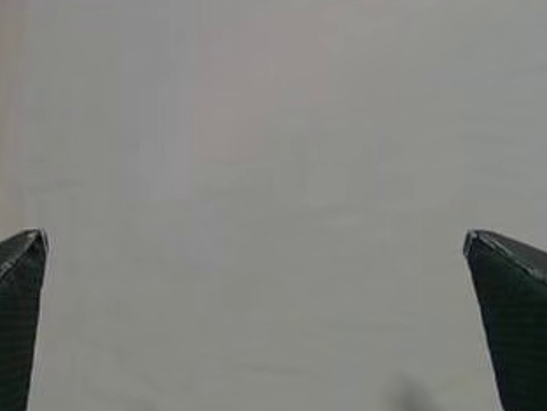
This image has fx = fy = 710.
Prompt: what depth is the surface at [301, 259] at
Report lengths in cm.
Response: 21.8 cm.

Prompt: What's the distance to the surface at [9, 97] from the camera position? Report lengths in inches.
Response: 13.7 in.

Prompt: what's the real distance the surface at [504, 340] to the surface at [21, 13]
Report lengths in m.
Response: 0.379 m.

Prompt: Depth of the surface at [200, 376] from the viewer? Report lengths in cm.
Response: 20.8 cm.

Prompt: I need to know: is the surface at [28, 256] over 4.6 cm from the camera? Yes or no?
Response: Yes.

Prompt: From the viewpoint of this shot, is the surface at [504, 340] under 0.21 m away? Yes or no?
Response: Yes.

